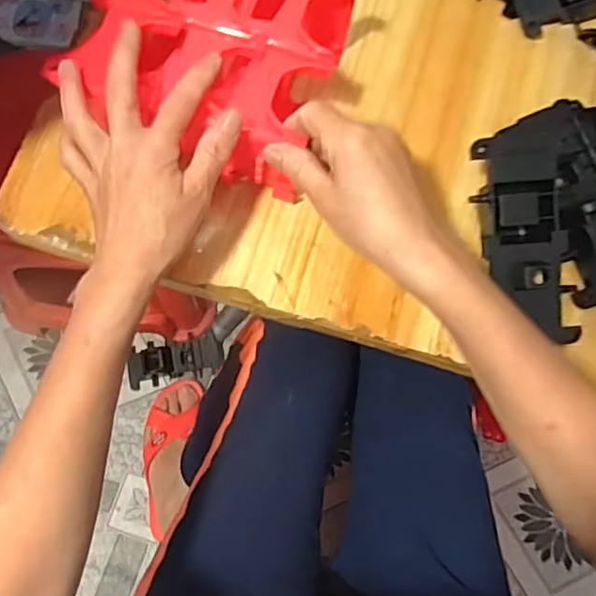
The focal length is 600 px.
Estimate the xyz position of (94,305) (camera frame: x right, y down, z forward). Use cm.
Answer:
(-12.2, 0.4, 34.5)

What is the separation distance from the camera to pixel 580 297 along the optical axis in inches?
17.86

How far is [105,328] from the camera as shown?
1.113 feet

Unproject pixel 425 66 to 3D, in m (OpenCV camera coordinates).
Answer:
(0.105, -0.195, 0.509)

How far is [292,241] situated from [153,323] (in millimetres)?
480

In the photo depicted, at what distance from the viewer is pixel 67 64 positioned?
15.43 inches

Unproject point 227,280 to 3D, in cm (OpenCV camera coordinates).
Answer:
(-5.3, -1.3, 43.3)

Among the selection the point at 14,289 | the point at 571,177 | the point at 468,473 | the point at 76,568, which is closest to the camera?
the point at 76,568

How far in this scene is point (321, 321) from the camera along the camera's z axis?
0.433m

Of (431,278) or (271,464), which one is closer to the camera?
(431,278)

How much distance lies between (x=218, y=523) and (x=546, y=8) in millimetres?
501

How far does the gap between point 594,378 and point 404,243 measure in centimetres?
20.4

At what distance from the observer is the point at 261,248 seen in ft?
1.462

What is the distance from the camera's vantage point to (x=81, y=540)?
330 mm

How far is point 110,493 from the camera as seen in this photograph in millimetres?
878

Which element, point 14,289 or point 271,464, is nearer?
point 271,464

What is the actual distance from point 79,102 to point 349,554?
0.438 metres

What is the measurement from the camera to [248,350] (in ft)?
1.840

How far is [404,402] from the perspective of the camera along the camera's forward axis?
1.753ft

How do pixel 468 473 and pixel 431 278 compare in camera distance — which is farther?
pixel 468 473

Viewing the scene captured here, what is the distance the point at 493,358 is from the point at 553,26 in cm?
34.5

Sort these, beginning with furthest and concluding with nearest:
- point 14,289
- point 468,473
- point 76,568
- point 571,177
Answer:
1. point 14,289
2. point 468,473
3. point 571,177
4. point 76,568

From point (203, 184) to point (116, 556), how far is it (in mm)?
686
